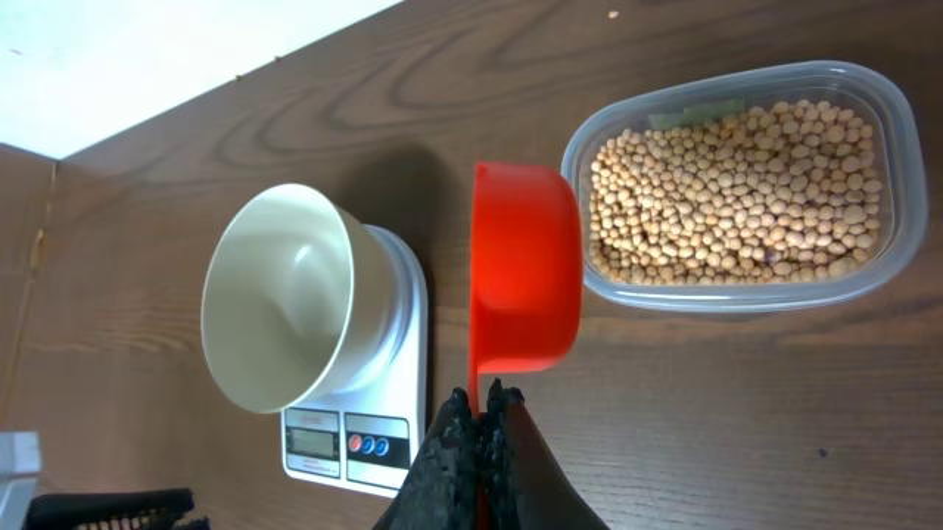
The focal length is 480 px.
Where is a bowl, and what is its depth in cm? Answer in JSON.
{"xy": [843, 83], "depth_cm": 22.3}
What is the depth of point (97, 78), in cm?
62.1
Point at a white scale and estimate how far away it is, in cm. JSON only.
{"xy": [351, 429], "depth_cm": 39.0}
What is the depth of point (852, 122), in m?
0.229
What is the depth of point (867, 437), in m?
0.245
